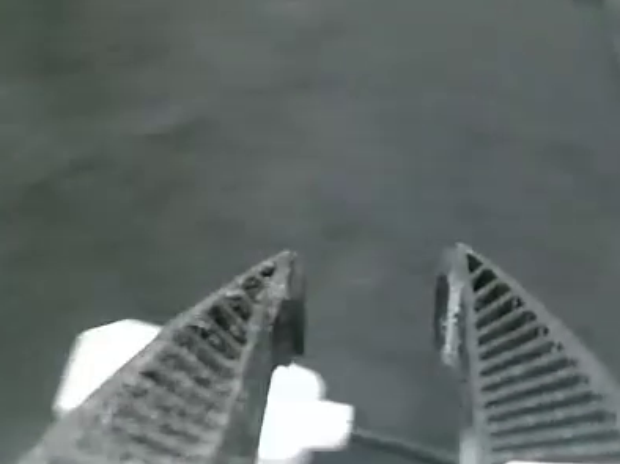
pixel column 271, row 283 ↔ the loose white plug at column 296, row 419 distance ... 7 cm.
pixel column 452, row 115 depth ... 24 cm.
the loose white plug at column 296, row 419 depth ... 18 cm.
